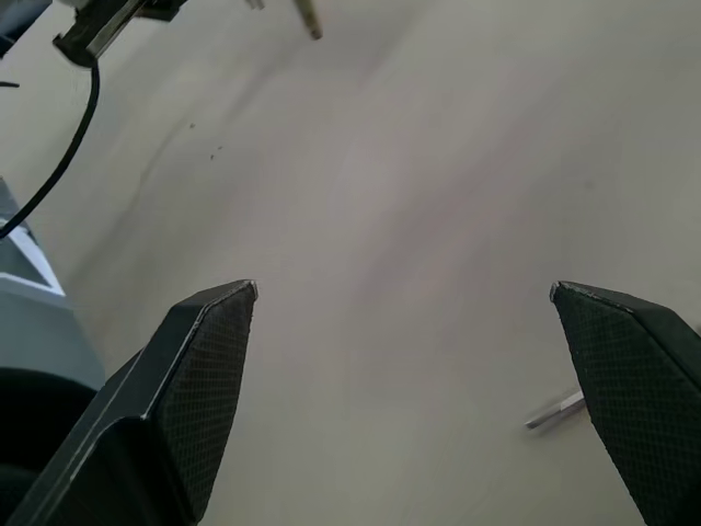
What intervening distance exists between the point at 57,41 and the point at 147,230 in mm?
127

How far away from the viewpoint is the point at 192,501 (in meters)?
0.064

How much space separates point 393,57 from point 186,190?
5.94 inches

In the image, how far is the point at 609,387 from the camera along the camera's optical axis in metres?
0.080

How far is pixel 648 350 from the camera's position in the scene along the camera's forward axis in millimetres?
69

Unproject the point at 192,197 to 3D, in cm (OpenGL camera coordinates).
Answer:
(-9.7, 4.1, -27.2)

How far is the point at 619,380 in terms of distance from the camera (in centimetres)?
7.7

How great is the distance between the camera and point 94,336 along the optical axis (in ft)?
0.851

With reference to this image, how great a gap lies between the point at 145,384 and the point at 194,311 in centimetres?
1.6

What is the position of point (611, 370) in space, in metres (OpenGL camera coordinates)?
(0.049, -0.020, -0.079)

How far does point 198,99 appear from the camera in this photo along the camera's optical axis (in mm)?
308

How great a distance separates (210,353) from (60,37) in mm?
174

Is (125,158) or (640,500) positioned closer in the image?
(640,500)

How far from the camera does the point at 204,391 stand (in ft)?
0.229

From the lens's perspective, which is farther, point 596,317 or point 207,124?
point 207,124

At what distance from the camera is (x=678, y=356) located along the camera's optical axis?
6.4 centimetres

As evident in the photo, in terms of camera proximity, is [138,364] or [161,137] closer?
[138,364]

